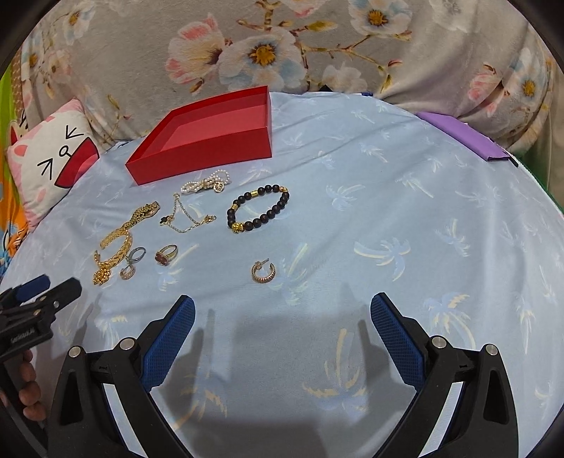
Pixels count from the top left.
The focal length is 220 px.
- the spot at pixel (318, 273) distance from viewpoint (cm): 15.6
- camera proximity the spot at pixel (272, 420) vs the spot at pixel (415, 108): spot at pixel (272, 420)
- depth reading for the spot at pixel (231, 148) (cm): 27.9
- camera depth of the spot at pixel (225, 195) (cm): 24.4
